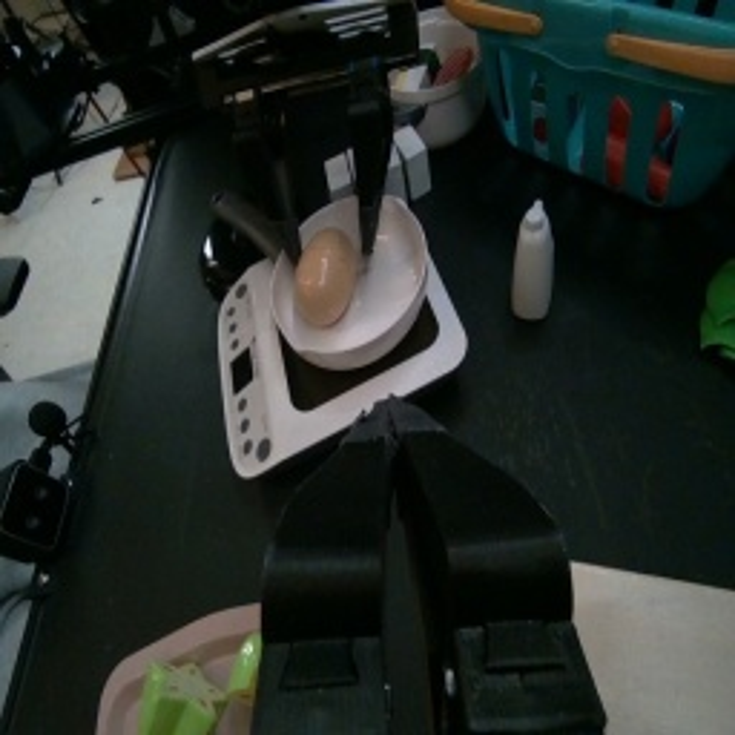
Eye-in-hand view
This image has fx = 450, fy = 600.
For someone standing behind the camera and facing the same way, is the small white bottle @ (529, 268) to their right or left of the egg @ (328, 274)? right
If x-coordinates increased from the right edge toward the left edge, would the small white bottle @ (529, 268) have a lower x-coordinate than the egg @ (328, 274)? yes
